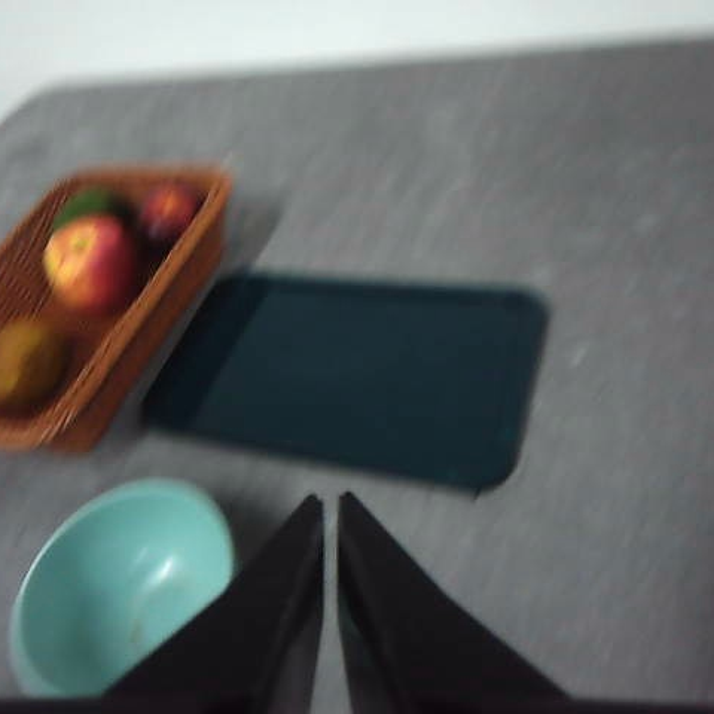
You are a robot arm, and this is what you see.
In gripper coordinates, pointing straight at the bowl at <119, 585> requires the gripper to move down.
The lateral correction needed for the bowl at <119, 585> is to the left.
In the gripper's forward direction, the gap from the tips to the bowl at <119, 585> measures 214 millimetres.
